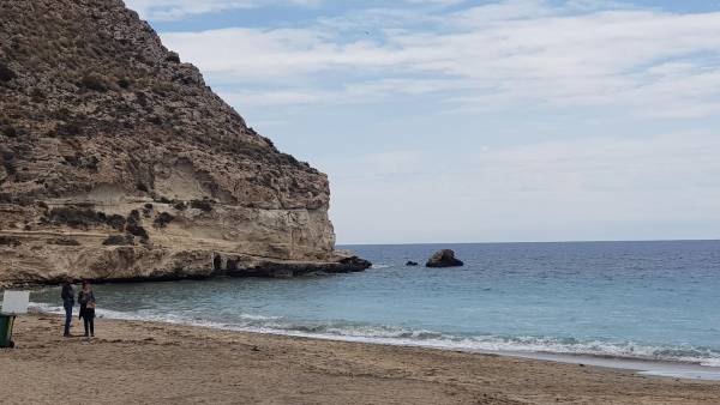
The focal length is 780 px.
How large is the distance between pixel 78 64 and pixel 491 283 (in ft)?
130

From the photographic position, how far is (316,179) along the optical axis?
72750mm

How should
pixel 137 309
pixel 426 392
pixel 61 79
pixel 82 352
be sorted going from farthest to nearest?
pixel 61 79 → pixel 137 309 → pixel 82 352 → pixel 426 392

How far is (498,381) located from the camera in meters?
17.2

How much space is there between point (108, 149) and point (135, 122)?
6.77m

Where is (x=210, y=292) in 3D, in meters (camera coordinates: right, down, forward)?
(-8.79, 5.33, 45.88)

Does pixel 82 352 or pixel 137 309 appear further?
pixel 137 309

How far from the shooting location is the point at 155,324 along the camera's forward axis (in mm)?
27594

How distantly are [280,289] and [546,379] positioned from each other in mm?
33272

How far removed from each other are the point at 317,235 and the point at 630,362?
1869 inches

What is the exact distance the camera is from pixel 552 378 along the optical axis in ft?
59.4

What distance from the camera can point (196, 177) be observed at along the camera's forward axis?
203 ft

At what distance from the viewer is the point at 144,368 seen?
52.9 feet

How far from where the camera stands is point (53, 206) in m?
51.2

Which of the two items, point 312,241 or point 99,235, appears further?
point 312,241

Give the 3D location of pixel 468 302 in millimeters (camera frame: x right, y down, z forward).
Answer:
(5913, 5456, 42438)

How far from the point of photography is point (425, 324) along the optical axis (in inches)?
1258

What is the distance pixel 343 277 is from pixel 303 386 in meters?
51.6

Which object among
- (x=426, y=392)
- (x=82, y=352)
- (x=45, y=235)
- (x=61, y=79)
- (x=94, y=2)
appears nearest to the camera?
(x=426, y=392)

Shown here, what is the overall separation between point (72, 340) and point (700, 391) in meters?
15.2

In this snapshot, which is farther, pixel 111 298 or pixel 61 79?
pixel 61 79

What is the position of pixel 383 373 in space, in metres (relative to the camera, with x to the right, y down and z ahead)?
(0.53, 3.84, 17.50)

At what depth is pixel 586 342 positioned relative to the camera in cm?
2714
